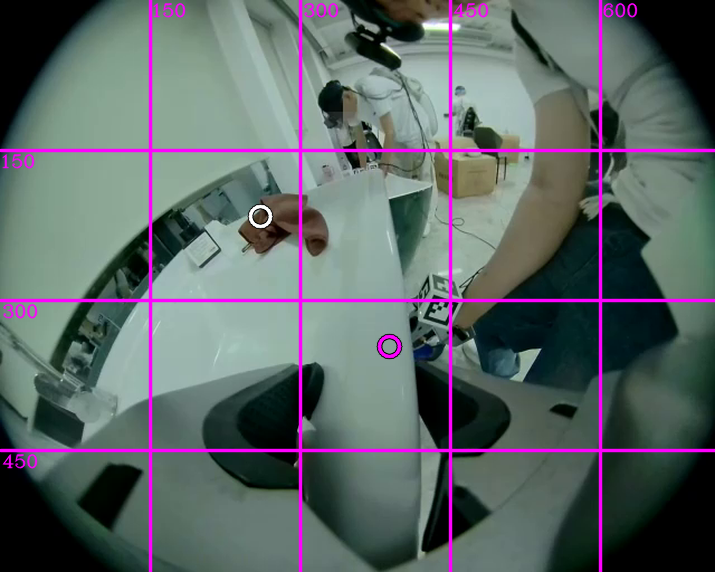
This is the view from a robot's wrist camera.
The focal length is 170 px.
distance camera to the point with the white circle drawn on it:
26.2 centimetres
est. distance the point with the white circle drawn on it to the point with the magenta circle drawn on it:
30.2 centimetres
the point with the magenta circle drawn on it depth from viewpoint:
8.5 centimetres
